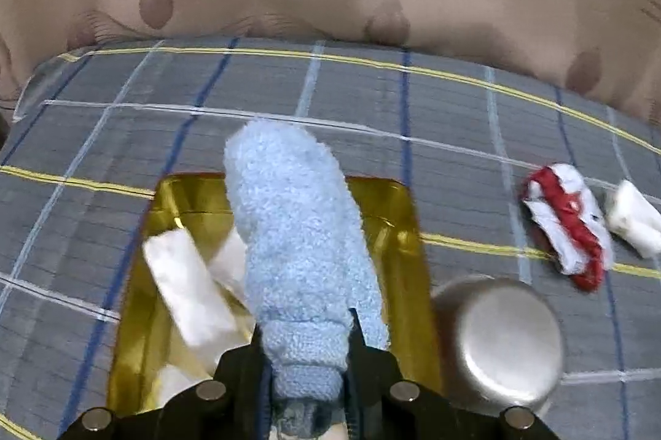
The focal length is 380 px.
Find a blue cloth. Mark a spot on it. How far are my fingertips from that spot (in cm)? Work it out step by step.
Where the fingertips would meet: at (305, 313), depth ~ 13.1 cm
Blue cloth: at (297, 215), depth ~ 11.6 cm
Ahead = object depth - fingertip depth = 11.6 - 13.1 = -1.5 cm
Right of the fingertips ~ -0.2 cm
Down from the fingertips ~ -3.5 cm
Total distance = sqrt(ahead**2 + right**2 + down**2) = sqrt((-1.5)**2 + (-0.2)**2 + (-3.5)**2) = 3.8 cm
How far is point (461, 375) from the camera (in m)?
0.19
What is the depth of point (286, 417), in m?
0.09
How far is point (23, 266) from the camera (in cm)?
24.7
